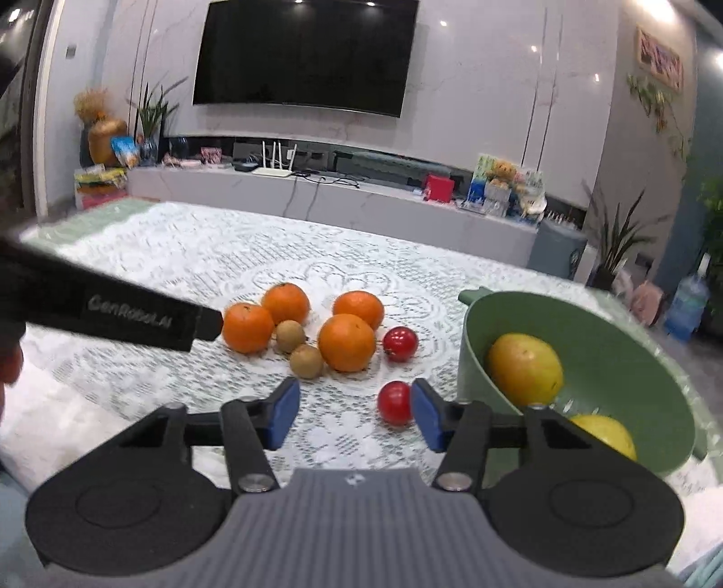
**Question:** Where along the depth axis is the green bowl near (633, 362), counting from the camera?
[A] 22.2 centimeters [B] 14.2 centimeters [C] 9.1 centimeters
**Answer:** [A]

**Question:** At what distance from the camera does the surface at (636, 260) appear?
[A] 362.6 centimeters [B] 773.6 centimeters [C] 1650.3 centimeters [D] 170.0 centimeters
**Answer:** [D]

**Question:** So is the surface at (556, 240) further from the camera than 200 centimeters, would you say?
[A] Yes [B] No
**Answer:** [B]

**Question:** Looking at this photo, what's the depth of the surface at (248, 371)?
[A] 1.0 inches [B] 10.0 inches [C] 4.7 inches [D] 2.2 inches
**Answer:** [B]

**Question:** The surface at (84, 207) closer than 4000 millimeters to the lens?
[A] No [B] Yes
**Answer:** [B]

